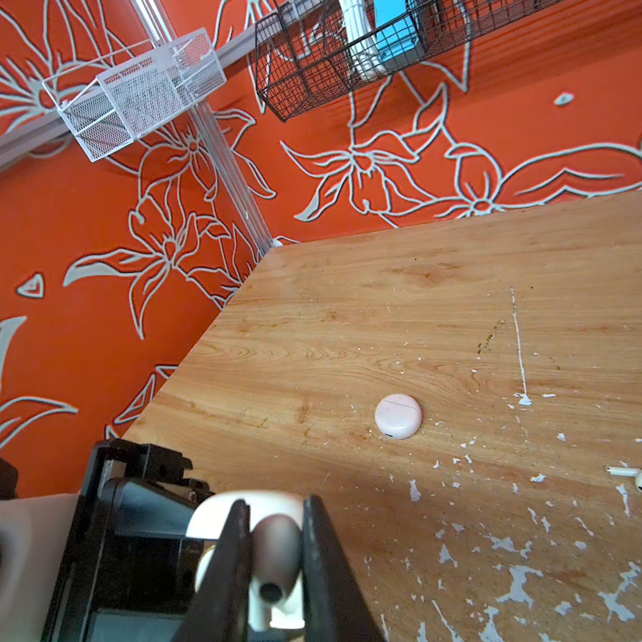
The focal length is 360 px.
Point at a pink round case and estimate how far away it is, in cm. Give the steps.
Position in the image: (398, 415)
Edges: (374, 416), (422, 416)
Size in pixels = 422 − 374 = 48 px
Real size ≈ 5.0 cm
Depth = focal length × real size ÷ size in pixels = 360 × 5.0 ÷ 48 = 37.5 cm
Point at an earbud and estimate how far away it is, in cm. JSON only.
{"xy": [275, 547], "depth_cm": 7.7}
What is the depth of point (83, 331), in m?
0.627
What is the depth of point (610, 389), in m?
0.333
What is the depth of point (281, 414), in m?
0.498
